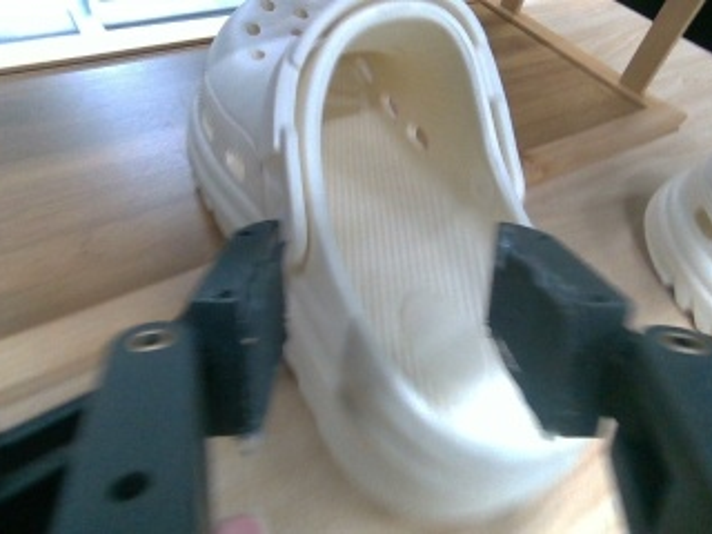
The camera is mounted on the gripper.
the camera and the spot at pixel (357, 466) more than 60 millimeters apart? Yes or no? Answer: yes
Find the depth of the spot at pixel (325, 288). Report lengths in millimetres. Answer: about 130 millimeters
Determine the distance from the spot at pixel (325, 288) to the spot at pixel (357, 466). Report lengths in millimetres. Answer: about 67 millimeters
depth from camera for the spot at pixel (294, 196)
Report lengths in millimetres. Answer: about 132 millimeters
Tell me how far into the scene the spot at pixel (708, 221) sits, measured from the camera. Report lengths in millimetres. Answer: about 231 millimeters
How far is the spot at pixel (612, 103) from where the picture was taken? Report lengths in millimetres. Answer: about 358 millimeters
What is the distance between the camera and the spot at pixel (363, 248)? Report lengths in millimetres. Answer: about 208 millimeters
